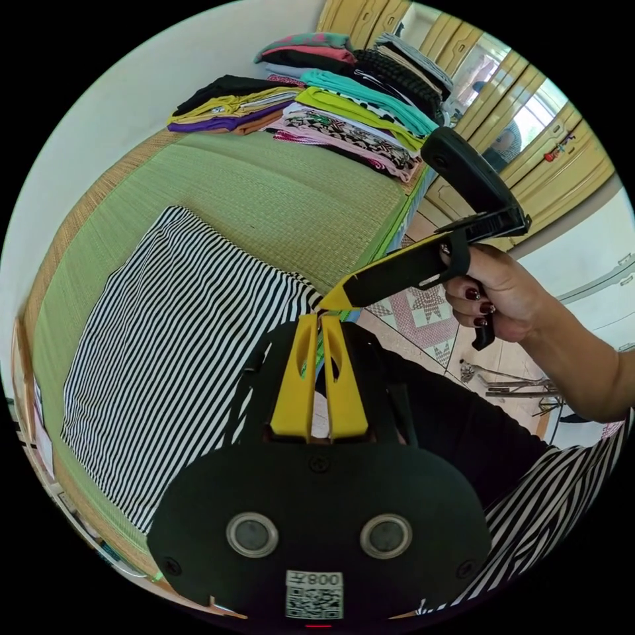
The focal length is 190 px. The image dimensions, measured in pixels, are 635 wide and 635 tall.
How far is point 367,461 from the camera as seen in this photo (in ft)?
0.15

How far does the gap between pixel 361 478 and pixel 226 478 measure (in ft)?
0.13

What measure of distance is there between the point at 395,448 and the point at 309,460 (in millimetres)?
28

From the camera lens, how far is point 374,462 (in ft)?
0.15

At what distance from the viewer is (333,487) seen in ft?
0.14

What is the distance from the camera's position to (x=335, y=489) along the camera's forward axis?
41 millimetres

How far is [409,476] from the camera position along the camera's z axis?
4.2 cm

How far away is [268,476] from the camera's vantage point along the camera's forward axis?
4.3cm

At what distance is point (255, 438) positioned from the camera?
5.8 cm

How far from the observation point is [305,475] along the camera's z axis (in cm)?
4.4

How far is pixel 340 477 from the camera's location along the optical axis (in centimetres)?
4.4

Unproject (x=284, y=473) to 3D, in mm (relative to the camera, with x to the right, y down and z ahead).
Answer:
(-10, 45, 44)

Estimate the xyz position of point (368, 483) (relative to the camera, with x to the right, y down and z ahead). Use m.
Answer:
(0.014, 0.047, 0.041)

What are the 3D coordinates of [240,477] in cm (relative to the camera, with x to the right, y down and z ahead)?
(-2.4, 4.6, 4.2)
